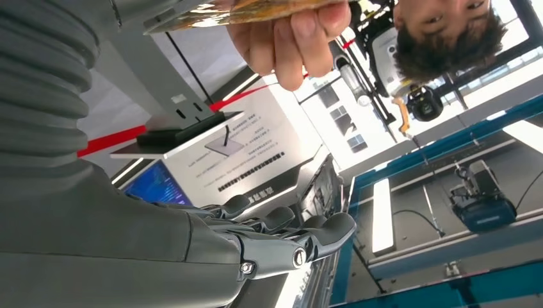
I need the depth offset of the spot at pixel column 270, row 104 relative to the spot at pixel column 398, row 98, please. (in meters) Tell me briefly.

Close to 2.73 meters.

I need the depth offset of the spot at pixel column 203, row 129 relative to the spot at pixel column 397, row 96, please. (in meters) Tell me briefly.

Close to -0.56 meters.

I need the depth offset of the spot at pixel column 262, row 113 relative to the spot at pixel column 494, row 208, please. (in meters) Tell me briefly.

Close to 2.81 meters.

